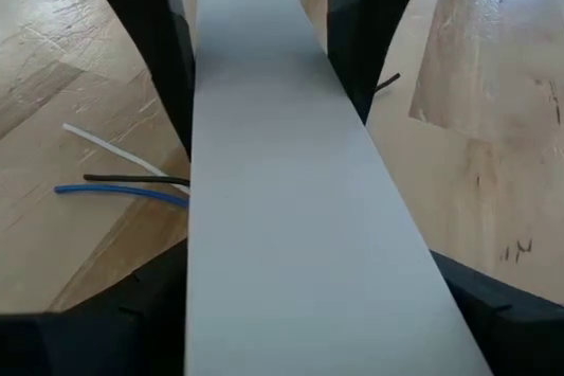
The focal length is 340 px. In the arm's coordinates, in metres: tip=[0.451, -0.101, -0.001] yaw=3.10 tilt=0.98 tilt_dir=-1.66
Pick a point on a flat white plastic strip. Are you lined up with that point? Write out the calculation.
Flat white plastic strip: pixel (294, 207)
Where the gripper would land if lowered straight down: (296, 246)
Offset right in the image ≈ -0.006 m
Offset up in the image ≈ -0.006 m (as if seen from straight overhead; perspective puts the point's pixel above the landing spot)
Image right, in the arm's axes = (cos(yaw), sin(yaw)) = (cos(3.10), sin(3.10)) = (-0.999, 0.042)
Image up, in the arm's axes = (-sin(yaw), cos(yaw)) = (-0.042, -0.999)
Move = offset right · image right + offset up · image up = -0.006 · (-0.999, 0.042) + (-0.006) · (-0.042, -0.999) = (0.006, 0.006) m
New position = tip + move = (0.451, -0.101) + (0.006, 0.006) = (0.457, -0.095) m
Length of the move = √(0.006² + 0.006²) = 0.008 m
Lined up (within 0.02 m)? 0.008 < 0.02, so yes
